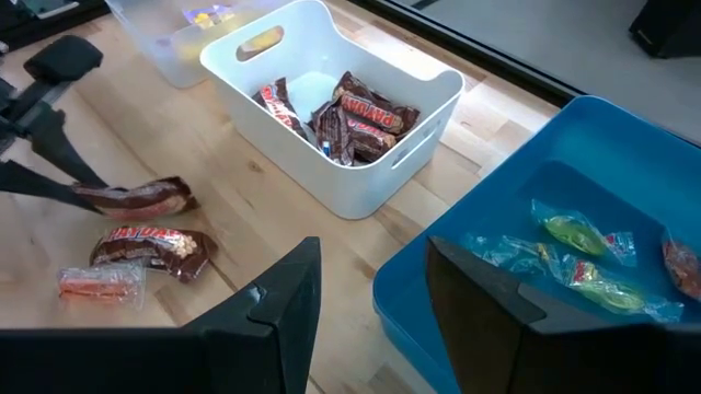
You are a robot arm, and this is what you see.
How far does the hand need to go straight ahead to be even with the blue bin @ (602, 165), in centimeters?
20.1
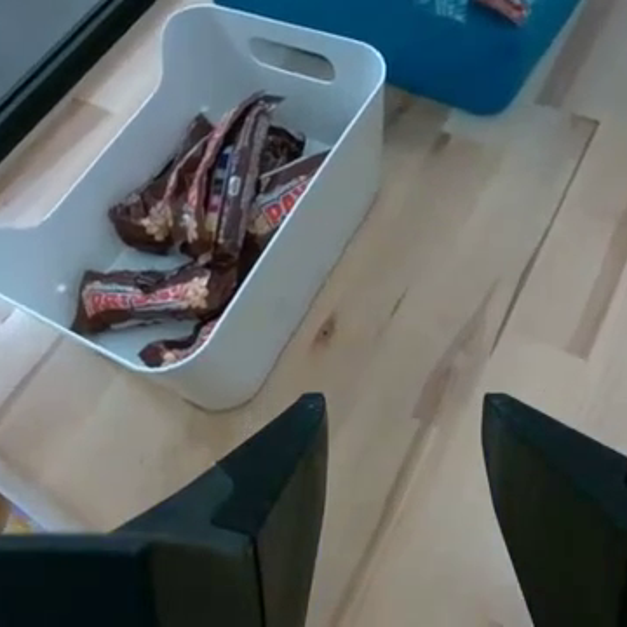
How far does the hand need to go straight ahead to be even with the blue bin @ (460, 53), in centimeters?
25.9
